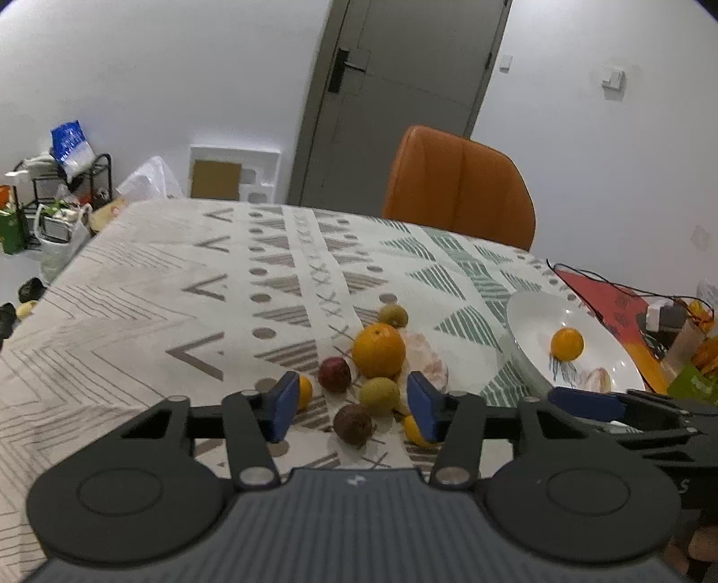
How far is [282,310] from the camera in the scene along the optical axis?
0.934ft

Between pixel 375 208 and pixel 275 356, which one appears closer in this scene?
pixel 275 356

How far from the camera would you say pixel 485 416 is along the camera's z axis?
85mm

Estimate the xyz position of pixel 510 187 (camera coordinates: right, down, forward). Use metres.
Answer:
(0.427, -0.310, 0.816)

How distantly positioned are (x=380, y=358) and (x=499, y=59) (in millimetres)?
1840

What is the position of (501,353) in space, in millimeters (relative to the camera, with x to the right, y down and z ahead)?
(148, 55, 315)

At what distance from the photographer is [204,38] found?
1.068 metres

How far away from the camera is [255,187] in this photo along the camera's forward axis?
5.133 ft

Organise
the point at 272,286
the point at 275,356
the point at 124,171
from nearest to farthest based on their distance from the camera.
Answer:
1. the point at 275,356
2. the point at 272,286
3. the point at 124,171

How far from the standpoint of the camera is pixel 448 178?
0.773 metres

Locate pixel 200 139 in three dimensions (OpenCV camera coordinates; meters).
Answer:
(-0.759, -0.785, 1.374)

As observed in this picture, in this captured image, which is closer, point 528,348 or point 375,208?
point 528,348

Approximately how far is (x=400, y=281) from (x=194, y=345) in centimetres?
22.1

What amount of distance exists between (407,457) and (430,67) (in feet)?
5.746

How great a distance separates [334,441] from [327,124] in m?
1.587

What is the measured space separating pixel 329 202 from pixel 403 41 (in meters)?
0.948

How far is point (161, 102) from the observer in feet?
3.943

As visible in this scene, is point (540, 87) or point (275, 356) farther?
point (540, 87)

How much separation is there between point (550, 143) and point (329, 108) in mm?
1020

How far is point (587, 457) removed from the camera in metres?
0.055

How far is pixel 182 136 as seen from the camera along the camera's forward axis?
1339 mm

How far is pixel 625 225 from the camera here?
77.9 cm

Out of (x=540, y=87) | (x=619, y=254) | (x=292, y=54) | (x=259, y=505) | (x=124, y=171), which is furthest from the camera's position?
(x=124, y=171)
